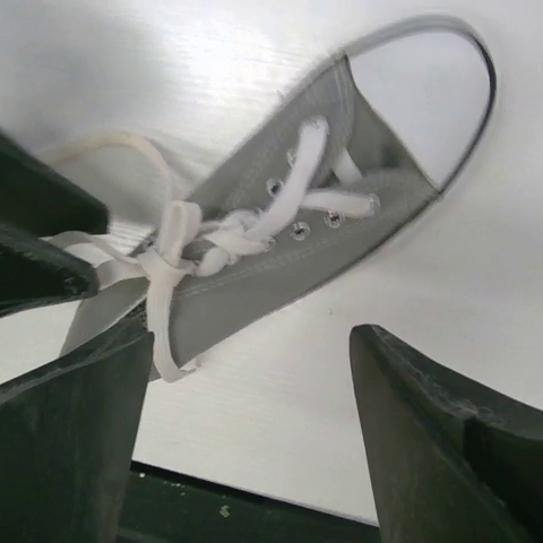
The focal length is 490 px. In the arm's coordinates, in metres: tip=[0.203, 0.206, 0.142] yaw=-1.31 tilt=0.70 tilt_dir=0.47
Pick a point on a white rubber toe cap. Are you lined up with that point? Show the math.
White rubber toe cap: pixel (421, 74)
Where the gripper would land if lowered straight down: (281, 276)
Offset right in the image ≈ 0.058 m
Offset up in the image ≈ 0.089 m
Image right, in the arm's axes = (cos(yaw), sin(yaw)) = (cos(-1.31), sin(-1.31)) = (0.258, -0.966)
Image up, in the arm's axes = (-sin(yaw), cos(yaw)) = (0.966, 0.258)
Move = offset right · image right + offset up · image up = 0.058 · (0.258, -0.966) + 0.089 · (0.966, 0.258) = (0.101, -0.033) m
Target = tip + move = (0.203, 0.206) + (0.101, -0.033) = (0.304, 0.173) m
Length of the move = √(0.101² + (-0.033)²) = 0.106 m
Lined up (within 0.02 m)? 0.106 ≥ 0.02, so no
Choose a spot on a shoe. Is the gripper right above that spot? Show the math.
Shoe: pixel (354, 157)
Where the gripper would land if lowered straight down: (281, 276)
Offset right in the image ≈ 0.032 m
Offset up in the image ≈ 0.054 m
Image right, in the arm's axes = (cos(yaw), sin(yaw)) = (cos(-1.31), sin(-1.31)) = (0.258, -0.966)
Image up, in the arm's axes = (-sin(yaw), cos(yaw)) = (0.966, 0.258)
Move = offset right · image right + offset up · image up = 0.032 · (0.258, -0.966) + 0.054 · (0.966, 0.258) = (0.060, -0.017) m
Target = tip + move = (0.203, 0.206) + (0.060, -0.017) = (0.263, 0.189) m
Length of the move = √(0.060² + (-0.017)²) = 0.062 m
Lined up (within 0.02 m)? 0.062 ≥ 0.02, so no
